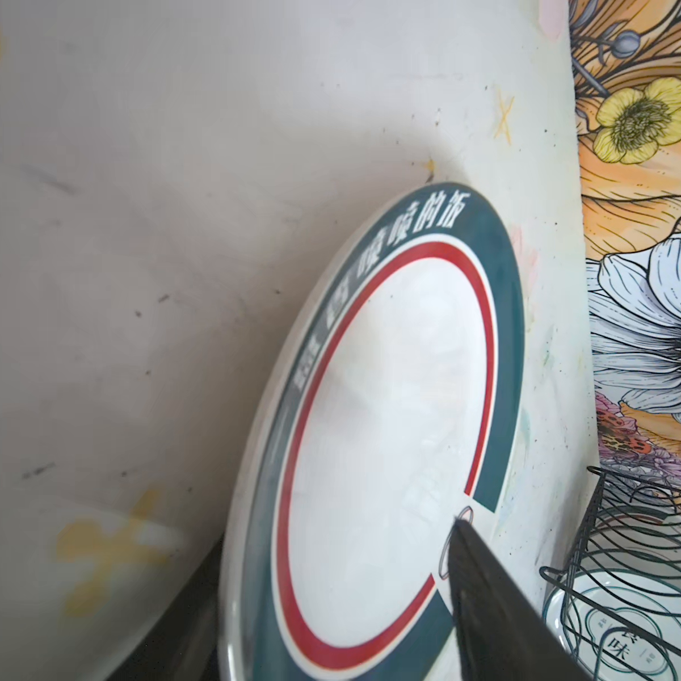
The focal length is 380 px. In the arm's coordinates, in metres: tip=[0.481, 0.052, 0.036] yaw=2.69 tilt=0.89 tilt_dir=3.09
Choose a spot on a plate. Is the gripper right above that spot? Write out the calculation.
Plate: pixel (382, 436)
Where the gripper would land: (304, 521)
Offset right in the picture ≈ 0.035 m
Offset up in the picture ≈ 0.011 m
Picture right, in the arm's axes = (cos(yaw), sin(yaw)) = (cos(2.69), sin(2.69)) = (-0.900, 0.436)
Picture up, in the arm's axes = (-sin(yaw), cos(yaw)) = (-0.436, -0.900)
Move = offset right * picture right + offset up * picture up = 0.035 * (-0.900, 0.436) + 0.011 * (-0.436, -0.900) = (-0.036, 0.005) m
Target = tip + move = (0.481, 0.052) + (-0.036, 0.005) = (0.445, 0.057) m
Distance to move = sqrt((-0.036)^2 + 0.005^2) = 0.036 m
Lined up (within 0.02 m)? 0.036 >= 0.02, so no
